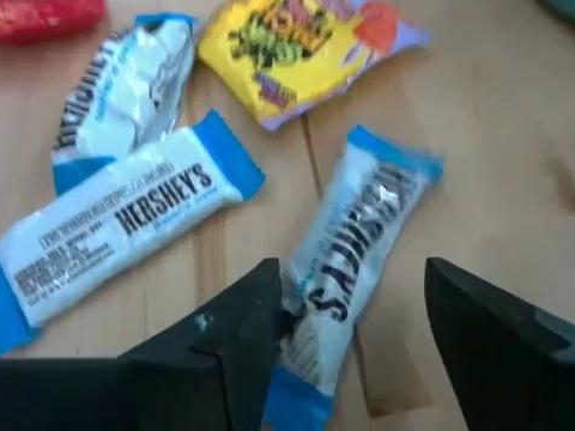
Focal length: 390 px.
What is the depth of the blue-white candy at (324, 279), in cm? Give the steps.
Real size ~ 2.6 cm
Edge pixels: (288, 262), (369, 300)
Size in the image = sqrt((369 - 288)**2 + (300 - 262)**2) = 89 px
Distance from the camera = focal length * real size / size in the image = 390 * 2.6 / 89 = 11.4 cm
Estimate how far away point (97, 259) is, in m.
0.115
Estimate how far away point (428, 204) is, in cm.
12.9
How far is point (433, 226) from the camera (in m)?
0.126
